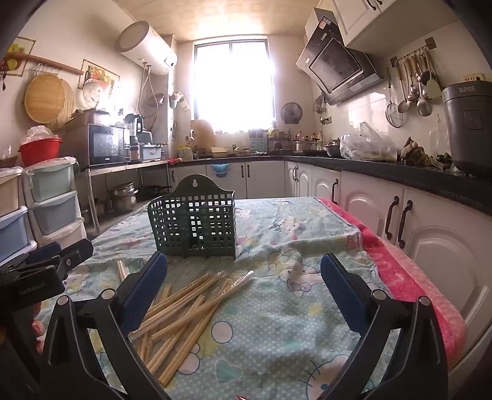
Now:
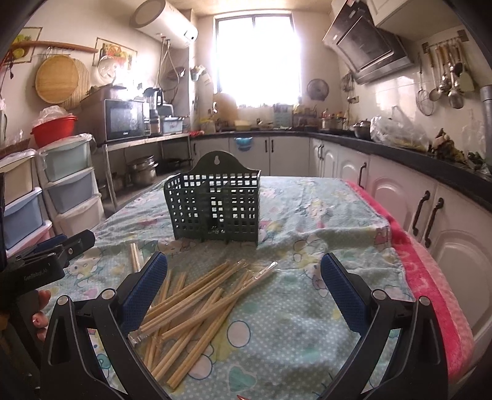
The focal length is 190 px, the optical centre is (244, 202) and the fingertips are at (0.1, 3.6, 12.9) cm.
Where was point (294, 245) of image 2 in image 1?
[269, 256]
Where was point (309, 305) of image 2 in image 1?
[285, 304]
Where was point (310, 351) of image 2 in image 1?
[290, 342]
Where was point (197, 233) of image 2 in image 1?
[179, 250]
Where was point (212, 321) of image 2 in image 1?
[196, 323]
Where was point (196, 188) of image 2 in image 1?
[177, 209]
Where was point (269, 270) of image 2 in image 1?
[246, 277]
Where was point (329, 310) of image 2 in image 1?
[306, 307]
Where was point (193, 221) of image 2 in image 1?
[175, 239]
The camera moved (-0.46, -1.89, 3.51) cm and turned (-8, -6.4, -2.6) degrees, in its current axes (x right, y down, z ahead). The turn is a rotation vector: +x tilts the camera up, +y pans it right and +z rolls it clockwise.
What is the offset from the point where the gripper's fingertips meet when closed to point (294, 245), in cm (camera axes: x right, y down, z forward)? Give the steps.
In image 1: (269, 256)
Lens distortion: small
Corrected for the turn = (269, 256) rotated by (8, 6.4, 2.6) degrees = (288, 231)
Shift in y = 231 − 245 = -14 px
Pixels from centre = 231 − 202 = 29 px
Depth = (focal length × move down − pixels from centre × move ahead) ÷ shift = (190 × (-1.89) − 29 × 3.51) ÷ (-14) = (-359.1 − 101.79) ÷ (-14) = -460.89 ÷ (-14) = 32.9 cm
Right of the camera ≈ 9.0 cm
Down from the camera ≈ 7.8 cm
Offset = (right, down, depth) − fingertips = (9.0, 7.8, 32.9) − (0.1, 3.6, 12.9) = (8.9, 4.2, 20.0) cm
Between the fingers? no
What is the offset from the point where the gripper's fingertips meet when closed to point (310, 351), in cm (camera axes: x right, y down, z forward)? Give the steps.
In image 1: (290, 342)
Lens distortion: too large to triangulate
Estimated depth ≈ 13.7 cm
Right of the camera ≈ 6.6 cm
Down from the camera ≈ 14.9 cm
Offset = (right, down, depth) − fingertips = (6.6, 14.9, 13.7) − (0.1, 3.6, 12.9) = (6.5, 11.3, 0.8) cm
Between the fingers? no
